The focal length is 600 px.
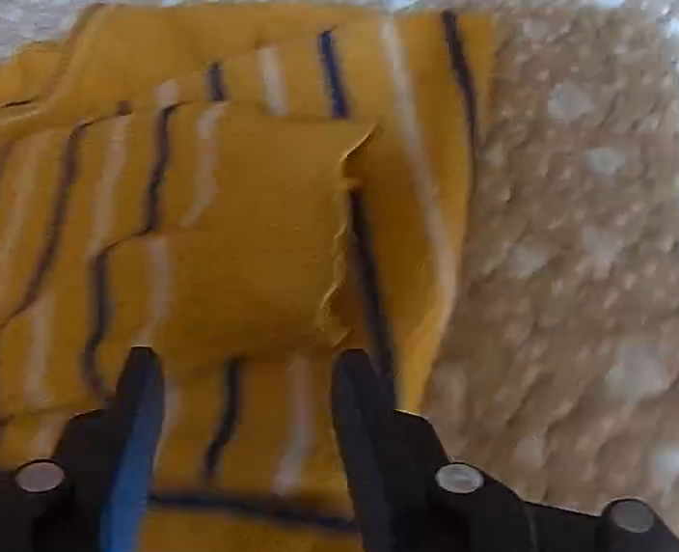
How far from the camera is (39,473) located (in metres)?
0.076

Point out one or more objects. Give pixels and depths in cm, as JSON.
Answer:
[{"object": "yellow striped sweater", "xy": [82, 375], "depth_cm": 16.5}, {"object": "beige dotted bedspread", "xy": [641, 47], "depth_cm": 19.0}]

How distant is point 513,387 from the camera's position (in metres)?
0.157

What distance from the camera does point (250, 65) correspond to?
0.658 ft

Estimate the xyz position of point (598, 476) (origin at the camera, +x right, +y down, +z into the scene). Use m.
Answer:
(0.069, 0.053, 0.140)

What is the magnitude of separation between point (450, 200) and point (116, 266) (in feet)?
0.332

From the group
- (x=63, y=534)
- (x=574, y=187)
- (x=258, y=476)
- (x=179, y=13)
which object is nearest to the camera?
(x=63, y=534)

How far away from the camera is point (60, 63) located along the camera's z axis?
250 millimetres

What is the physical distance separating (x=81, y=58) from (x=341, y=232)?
168 mm

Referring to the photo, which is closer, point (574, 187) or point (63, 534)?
point (63, 534)

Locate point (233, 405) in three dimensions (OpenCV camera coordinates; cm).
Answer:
(-2.7, 3.4, 15.0)

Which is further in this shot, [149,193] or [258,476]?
[149,193]

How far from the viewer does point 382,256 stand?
15.8cm

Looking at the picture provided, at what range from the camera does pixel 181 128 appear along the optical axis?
0.192 metres

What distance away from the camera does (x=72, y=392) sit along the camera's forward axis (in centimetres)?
16.5

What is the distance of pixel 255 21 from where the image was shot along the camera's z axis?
0.220 m

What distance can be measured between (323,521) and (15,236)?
149mm
